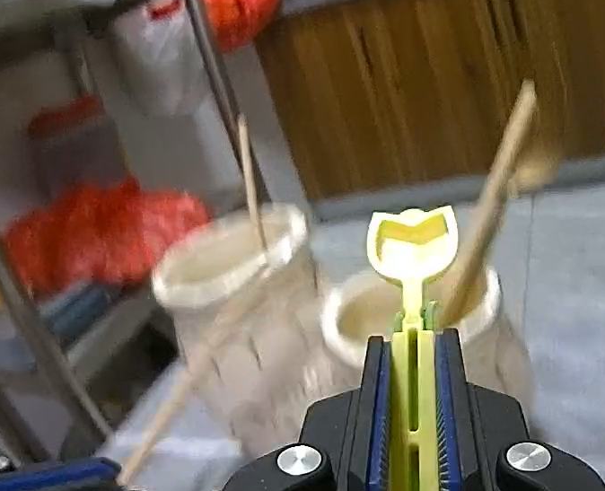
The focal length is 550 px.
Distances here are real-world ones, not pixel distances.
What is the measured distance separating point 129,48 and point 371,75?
2.697 feet

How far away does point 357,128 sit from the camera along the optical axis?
1743 mm

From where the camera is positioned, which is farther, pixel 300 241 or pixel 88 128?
pixel 88 128

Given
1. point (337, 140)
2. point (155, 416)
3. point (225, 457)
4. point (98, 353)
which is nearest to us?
point (225, 457)

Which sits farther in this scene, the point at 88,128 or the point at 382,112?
the point at 382,112

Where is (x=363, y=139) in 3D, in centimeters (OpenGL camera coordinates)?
(19.4, 34.0, -175.4)

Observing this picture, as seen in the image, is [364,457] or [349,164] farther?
[349,164]

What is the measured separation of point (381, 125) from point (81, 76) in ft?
3.15

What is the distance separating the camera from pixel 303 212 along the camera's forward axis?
6.305 ft

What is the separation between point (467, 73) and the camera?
1514mm

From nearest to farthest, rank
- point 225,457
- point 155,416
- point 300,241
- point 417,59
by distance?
point 300,241, point 225,457, point 155,416, point 417,59

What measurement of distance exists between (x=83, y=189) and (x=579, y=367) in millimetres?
752

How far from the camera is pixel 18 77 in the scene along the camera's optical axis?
954 millimetres

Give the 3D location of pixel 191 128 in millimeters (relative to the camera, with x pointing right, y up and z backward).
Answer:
(-299, 300, -1422)

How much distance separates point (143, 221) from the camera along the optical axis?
81.5cm

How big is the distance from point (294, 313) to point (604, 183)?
61.91 inches

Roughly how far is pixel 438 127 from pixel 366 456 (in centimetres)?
165.1

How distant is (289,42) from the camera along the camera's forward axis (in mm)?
1683

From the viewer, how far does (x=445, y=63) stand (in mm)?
1525

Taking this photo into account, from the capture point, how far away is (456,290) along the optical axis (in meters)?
0.25

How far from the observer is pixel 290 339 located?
24.3cm

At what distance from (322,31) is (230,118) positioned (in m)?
0.79

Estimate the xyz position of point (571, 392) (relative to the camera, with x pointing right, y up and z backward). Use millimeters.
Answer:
(143, -83, -269)
